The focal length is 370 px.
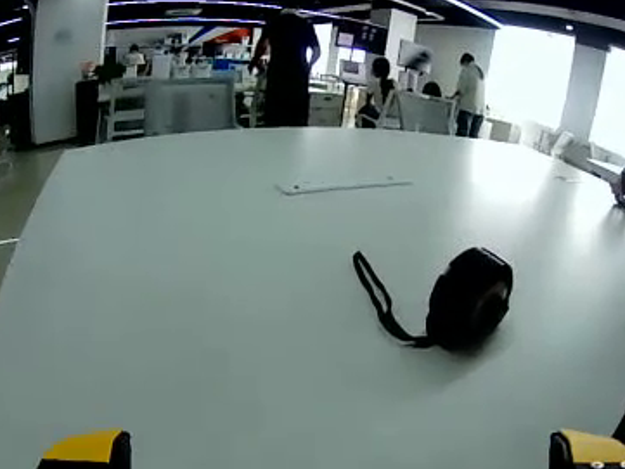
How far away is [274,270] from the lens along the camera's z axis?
0.404m

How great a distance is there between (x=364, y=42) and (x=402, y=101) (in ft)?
7.938

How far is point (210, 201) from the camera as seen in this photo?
0.570 metres

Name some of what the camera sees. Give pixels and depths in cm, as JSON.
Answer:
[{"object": "tape measure", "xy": [471, 296], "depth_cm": 28.6}]

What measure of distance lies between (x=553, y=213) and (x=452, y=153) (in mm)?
522

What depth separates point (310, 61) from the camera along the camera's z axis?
292.8cm

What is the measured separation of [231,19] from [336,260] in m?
7.237

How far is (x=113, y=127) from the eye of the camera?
8.590 ft

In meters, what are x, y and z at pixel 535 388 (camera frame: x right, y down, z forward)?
(0.198, 0.136, 0.260)

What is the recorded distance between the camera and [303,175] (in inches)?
28.89

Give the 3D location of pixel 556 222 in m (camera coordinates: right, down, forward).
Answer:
(0.550, -0.040, 0.696)

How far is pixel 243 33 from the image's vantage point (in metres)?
6.063

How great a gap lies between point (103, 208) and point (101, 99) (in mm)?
2792

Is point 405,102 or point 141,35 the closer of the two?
point 405,102

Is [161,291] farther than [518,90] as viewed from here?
No

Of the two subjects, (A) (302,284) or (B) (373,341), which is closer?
(B) (373,341)

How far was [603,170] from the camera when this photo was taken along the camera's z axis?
273.1cm

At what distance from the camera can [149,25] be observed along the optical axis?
5.650 meters
